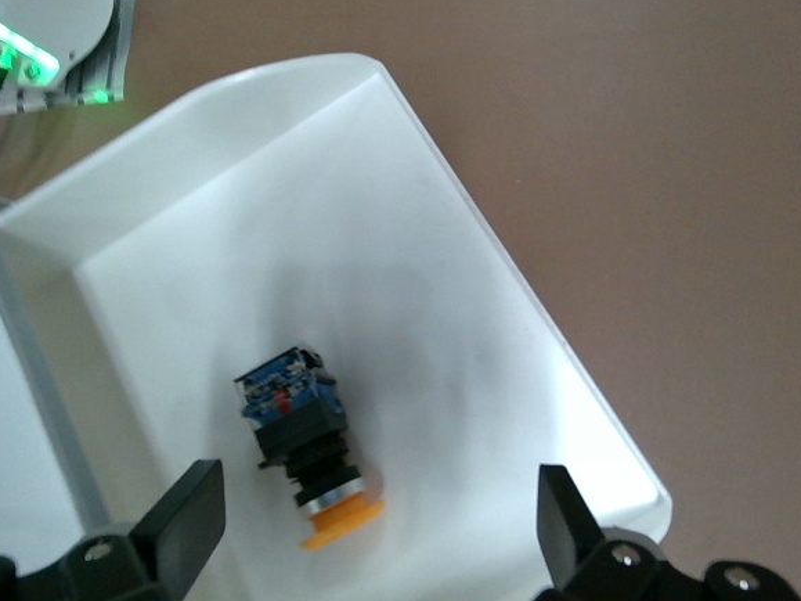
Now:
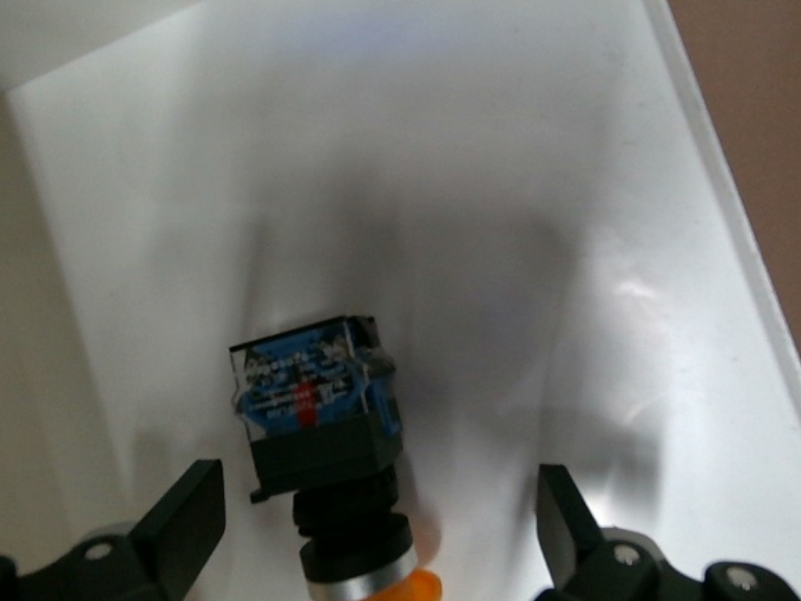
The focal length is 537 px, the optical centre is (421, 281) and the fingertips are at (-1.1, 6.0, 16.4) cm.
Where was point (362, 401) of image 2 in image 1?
[314, 391]
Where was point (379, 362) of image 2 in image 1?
[324, 377]
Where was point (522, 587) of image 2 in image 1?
[431, 492]
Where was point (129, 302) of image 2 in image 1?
[165, 379]
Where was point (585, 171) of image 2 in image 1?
[422, 243]
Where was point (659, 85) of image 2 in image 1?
[449, 191]
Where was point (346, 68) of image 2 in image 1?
[277, 215]
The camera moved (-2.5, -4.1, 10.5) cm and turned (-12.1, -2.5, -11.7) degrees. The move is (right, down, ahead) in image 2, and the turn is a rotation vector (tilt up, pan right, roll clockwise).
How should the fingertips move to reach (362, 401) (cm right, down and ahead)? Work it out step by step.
In image 1: (314, 391)
Lens distortion: small
Without the rotation = (314, 391) rotated by (12.1, 2.5, 11.7) degrees = (331, 256)
Disparity in y = 256 − 401 = -145 px
Pixels from centre = 256 − 281 = -25 px
Depth = (focal length × move down − pixels from centre × move ahead) ÷ disparity = (537 × (-4.1) − (-25) × 10.5) ÷ (-145) = (-2201.7 − (-262.5)) ÷ (-145) = -1939.2 ÷ (-145) = 13.4 cm
Right of the camera = (x − centre x) × depth ÷ focal length = (362 − 421) × 13.4 ÷ 537 = -1.5 cm
Down from the camera = (y − centre y) × depth ÷ focal length = (401 − 281) × 13.4 ÷ 537 = 3.0 cm
From the fingertips = (right, down, depth) − fingertips = (-1.5, 3.0, 13.4) − (-1.1, 6.0, 16.4) = (-0.4, -3.0, -3.0) cm
Between the fingers? no
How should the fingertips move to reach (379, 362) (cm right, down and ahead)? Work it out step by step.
In image 1: (324, 377)
Lens distortion: small
Without the rotation = (324, 377) rotated by (12.1, 2.5, 11.7) degrees = (343, 244)
Disparity in y = 244 − 362 = -118 px
Pixels from centre = 244 − 281 = -37 px
Depth = (focal length × move down − pixels from centre × move ahead) ÷ disparity = (537 × (-4.1) − (-37) × 10.5) ÷ (-118) = (-2201.7 − (-388.5)) ÷ (-118) = -1813.2 ÷ (-118) = 15.4 cm
Right of the camera = (x − centre x) × depth ÷ focal length = (379 − 421) × 15.4 ÷ 537 = -1.2 cm
Down from the camera = (y − centre y) × depth ÷ focal length = (362 − 281) × 15.4 ÷ 537 = 2.3 cm
From the fingertips = (right, down, depth) − fingertips = (-1.2, 2.3, 15.4) − (-1.1, 6.0, 16.4) = (-0.1, -3.7, -1.0) cm
Between the fingers? no
